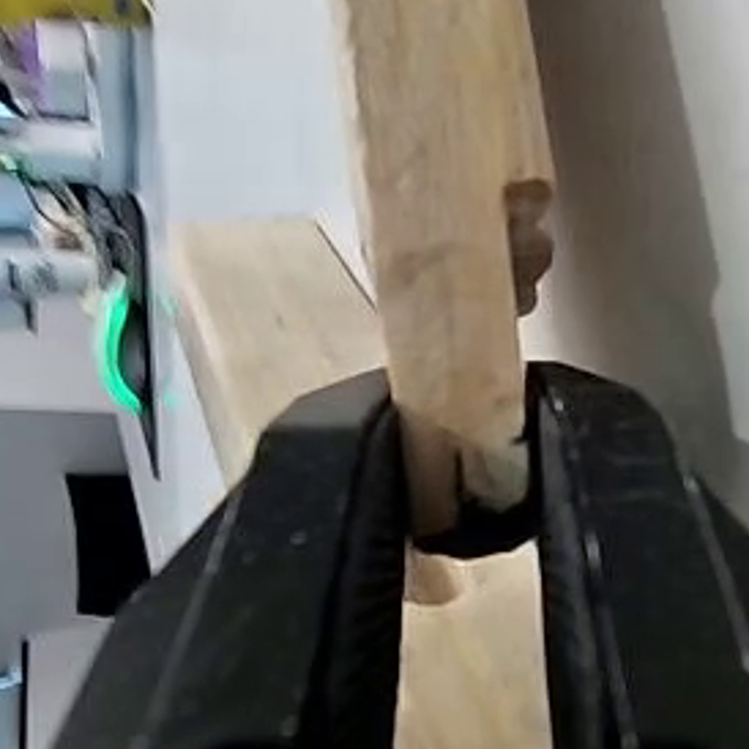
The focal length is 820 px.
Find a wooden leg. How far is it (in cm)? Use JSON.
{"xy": [430, 28], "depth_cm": 9.0}
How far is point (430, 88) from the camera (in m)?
0.089
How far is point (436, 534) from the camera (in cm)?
8.8
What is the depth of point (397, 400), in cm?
8.7
